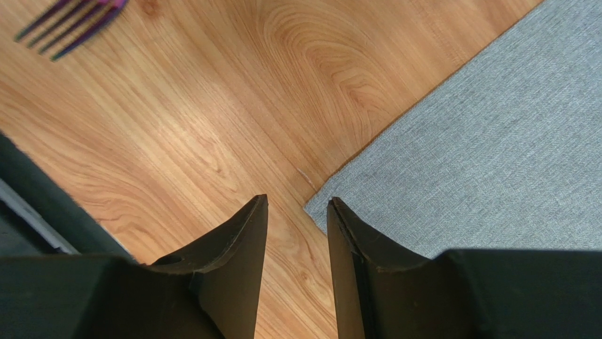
Input: is point (526, 214) nearer to camera compared to point (56, 17)
Write 1 for yes and 0 for no.
Output: 0
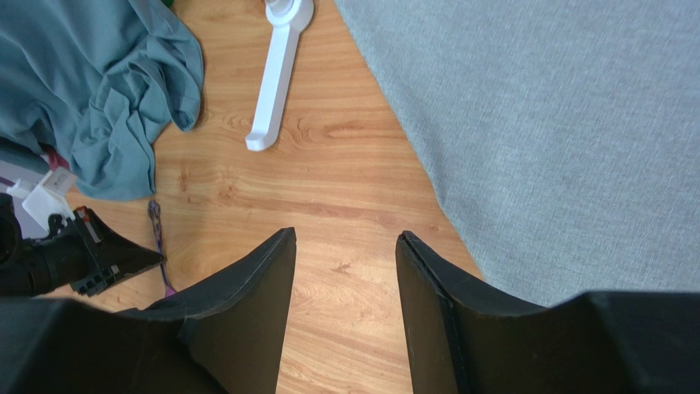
Input: is point (572, 274) nearer to camera compared to point (503, 377)
Write 1 for yes and 0 for no.
Output: 0
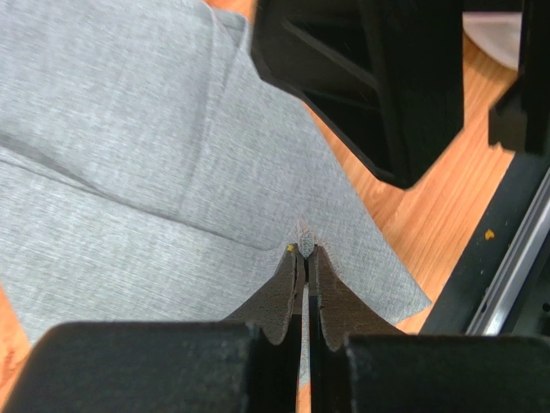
Input: is point (365, 234) nearer to camera compared to point (283, 59)
Write 1 for yes and 0 for no.
Output: 0
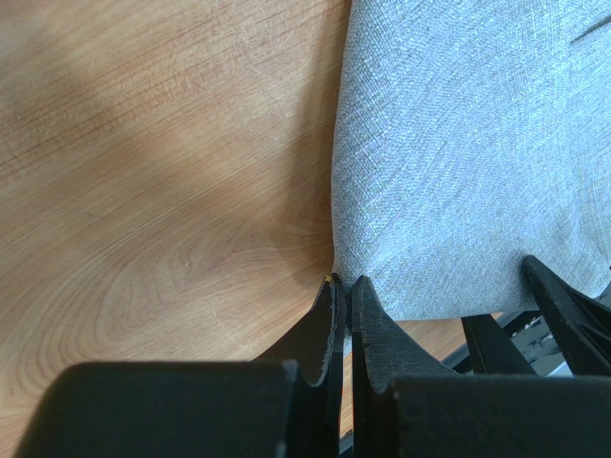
Input: is point (34, 353) nearer to camera compared to point (510, 288)
Write 1 for yes and 0 for no.
Output: 1
